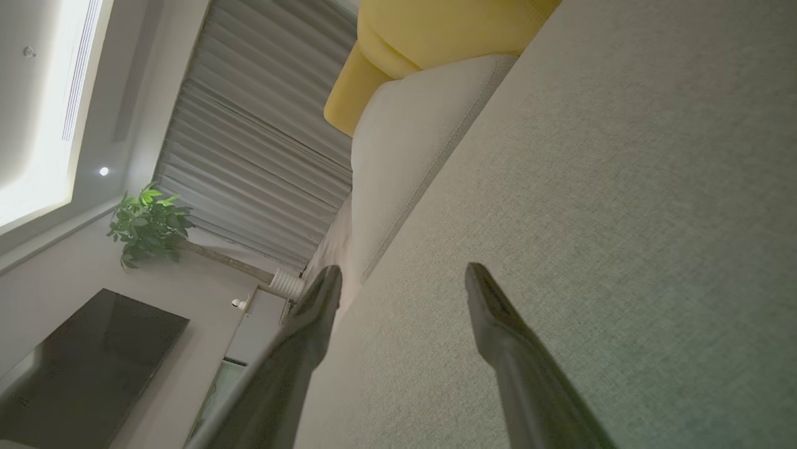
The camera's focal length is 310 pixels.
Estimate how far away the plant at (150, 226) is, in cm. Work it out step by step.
Actual span ≈ 72.4 cm
Opposite edges: (132, 268), (162, 200)
Span in pixels = sqrt((162 - 132)^2 + (268 - 200)^2) = 74 px
Distance = focal length * actual span / span in pixels = 310 * 72.4 / 74 = 303.3 cm
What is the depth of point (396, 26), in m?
1.000
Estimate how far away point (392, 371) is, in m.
0.265
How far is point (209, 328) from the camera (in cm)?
284.6
